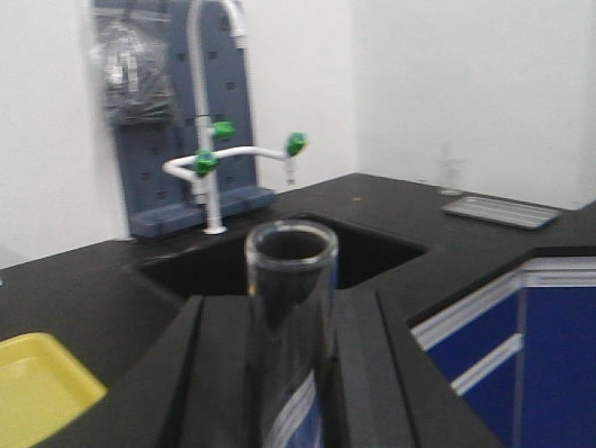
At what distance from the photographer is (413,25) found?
1.564m

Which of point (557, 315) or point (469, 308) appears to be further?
point (557, 315)

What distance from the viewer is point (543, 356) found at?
4.179ft

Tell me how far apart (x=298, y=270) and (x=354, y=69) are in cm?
174.4

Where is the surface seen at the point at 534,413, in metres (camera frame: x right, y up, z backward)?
(0.541, -0.432, -1.318)

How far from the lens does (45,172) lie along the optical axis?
1194 mm

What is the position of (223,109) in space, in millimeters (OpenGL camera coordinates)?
(-195, 299, -1435)

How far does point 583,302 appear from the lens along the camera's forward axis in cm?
122.8

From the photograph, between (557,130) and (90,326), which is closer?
(90,326)

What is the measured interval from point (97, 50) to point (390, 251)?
0.779 m

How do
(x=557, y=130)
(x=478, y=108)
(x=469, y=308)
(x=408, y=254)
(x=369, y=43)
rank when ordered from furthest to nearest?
(x=369, y=43), (x=478, y=108), (x=557, y=130), (x=408, y=254), (x=469, y=308)

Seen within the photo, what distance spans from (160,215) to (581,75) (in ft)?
3.383

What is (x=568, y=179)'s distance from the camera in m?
1.369

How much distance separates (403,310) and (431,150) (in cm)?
82.1

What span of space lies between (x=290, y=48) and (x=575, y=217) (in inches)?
34.18

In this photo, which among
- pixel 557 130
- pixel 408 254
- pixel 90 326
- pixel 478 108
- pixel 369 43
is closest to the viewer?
pixel 90 326

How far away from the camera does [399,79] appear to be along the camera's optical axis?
1647mm

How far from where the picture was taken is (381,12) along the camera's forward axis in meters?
1.628

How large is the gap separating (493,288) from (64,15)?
1054 mm

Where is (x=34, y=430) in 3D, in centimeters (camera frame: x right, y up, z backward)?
(-31.4, -24.5, -67.4)

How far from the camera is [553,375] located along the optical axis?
1.285 meters

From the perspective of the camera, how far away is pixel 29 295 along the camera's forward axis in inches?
41.02
